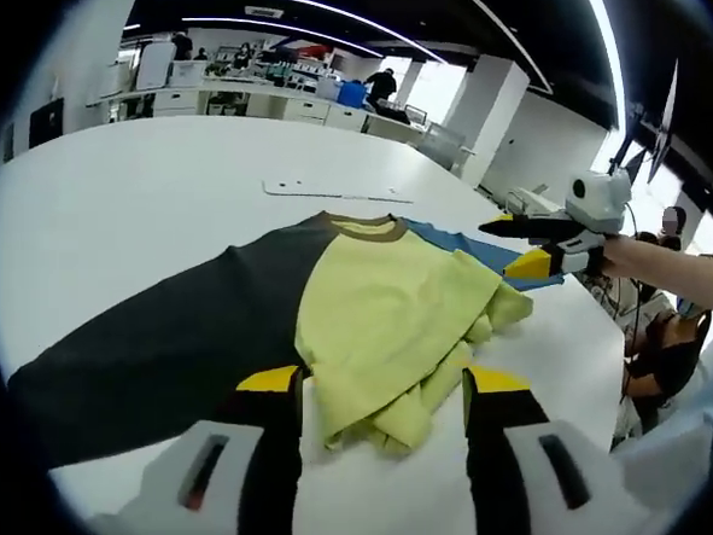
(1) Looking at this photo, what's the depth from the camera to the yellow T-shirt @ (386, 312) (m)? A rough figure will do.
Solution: 0.23 m or so.
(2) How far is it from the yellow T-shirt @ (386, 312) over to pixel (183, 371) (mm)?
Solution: ~178 mm
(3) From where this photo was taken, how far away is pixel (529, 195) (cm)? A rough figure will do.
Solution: Looks like 182 cm.
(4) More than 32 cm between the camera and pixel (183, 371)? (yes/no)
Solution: no
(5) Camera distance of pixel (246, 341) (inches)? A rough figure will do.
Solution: Around 7 in.
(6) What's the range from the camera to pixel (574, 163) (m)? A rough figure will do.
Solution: Approximately 2.90 m.
